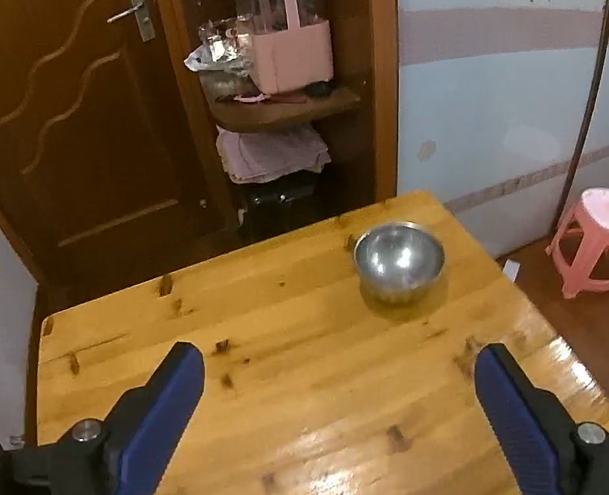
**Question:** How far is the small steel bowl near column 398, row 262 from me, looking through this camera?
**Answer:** 0.503 m

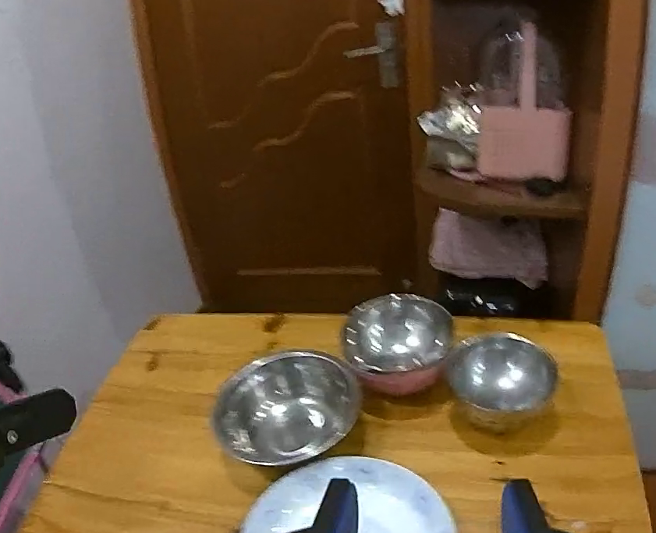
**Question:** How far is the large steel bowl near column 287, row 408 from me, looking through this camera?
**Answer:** 0.499 m

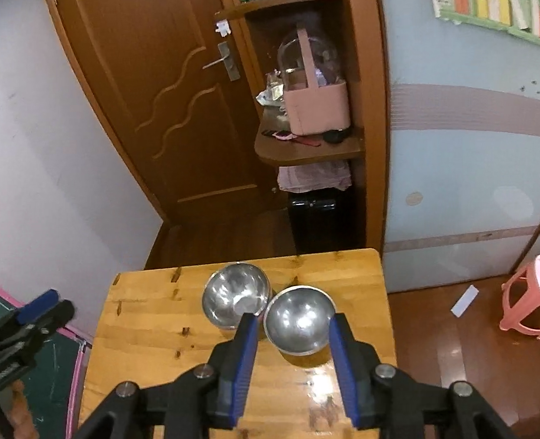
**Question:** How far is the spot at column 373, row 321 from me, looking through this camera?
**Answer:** 0.385 m

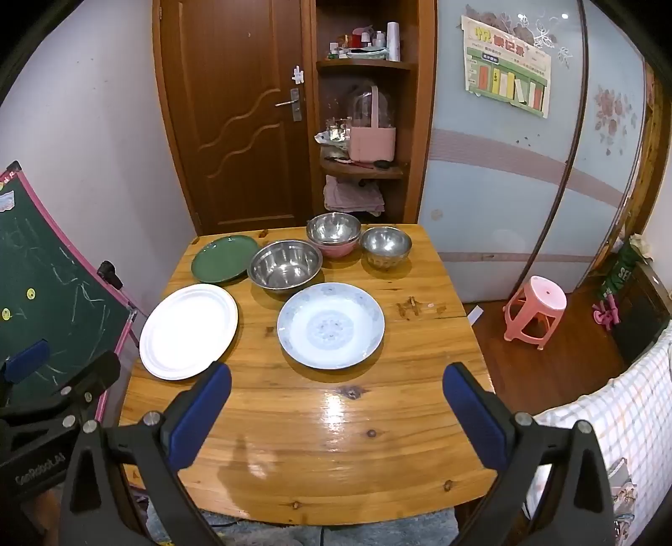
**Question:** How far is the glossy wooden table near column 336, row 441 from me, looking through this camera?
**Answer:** 0.313 m

